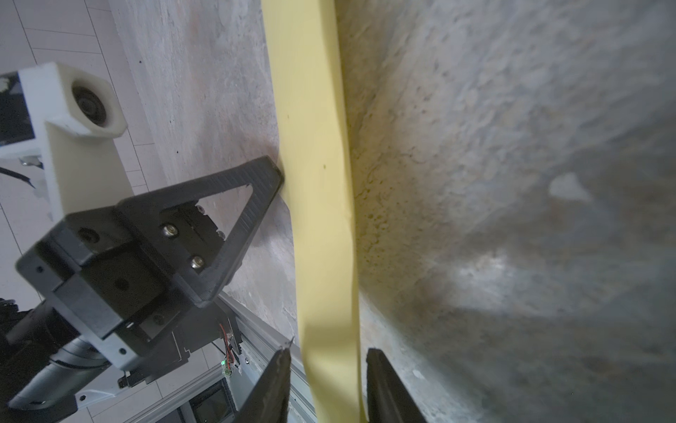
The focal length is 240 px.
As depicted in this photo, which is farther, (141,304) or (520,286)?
(141,304)

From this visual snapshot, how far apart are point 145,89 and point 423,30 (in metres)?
0.510

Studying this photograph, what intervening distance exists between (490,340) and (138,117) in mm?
835

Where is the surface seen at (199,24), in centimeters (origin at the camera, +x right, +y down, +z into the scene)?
(-8.9, -13.0, 16.6)

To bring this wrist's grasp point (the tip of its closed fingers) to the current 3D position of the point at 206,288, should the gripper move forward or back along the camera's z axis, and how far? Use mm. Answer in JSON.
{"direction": "forward", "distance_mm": 41}

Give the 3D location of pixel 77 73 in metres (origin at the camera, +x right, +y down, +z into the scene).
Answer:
(-0.136, -0.077, 0.129)

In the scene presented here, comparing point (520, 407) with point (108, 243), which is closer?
point (520, 407)

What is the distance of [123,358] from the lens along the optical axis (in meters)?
0.114

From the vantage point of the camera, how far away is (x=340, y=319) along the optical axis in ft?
0.303

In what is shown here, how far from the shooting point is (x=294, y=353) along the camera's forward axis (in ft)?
0.642

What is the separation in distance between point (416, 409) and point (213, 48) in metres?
0.210

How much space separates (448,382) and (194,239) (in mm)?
146

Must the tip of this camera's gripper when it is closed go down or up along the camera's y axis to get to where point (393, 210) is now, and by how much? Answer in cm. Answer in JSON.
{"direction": "up", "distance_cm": 5.5}

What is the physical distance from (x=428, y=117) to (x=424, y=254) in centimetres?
4.0

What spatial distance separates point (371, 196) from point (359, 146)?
0.018 m

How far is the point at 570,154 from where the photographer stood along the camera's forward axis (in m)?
0.048

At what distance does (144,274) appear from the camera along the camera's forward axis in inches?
5.05

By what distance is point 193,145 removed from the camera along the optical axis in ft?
0.868

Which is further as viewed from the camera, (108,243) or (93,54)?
(93,54)

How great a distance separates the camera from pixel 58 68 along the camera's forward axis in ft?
0.395

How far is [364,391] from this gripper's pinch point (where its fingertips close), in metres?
0.048

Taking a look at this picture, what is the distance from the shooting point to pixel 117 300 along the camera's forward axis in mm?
112

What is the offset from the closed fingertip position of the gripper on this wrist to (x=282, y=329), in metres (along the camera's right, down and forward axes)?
(-0.040, 0.036, 0.114)

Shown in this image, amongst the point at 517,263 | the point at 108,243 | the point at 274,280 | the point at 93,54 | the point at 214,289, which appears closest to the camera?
the point at 517,263

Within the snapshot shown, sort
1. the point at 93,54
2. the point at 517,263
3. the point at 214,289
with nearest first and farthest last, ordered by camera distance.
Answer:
the point at 517,263, the point at 214,289, the point at 93,54

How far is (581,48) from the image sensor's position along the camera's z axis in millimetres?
44

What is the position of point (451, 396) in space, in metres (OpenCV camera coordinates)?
(0.046, 0.059, 0.088)
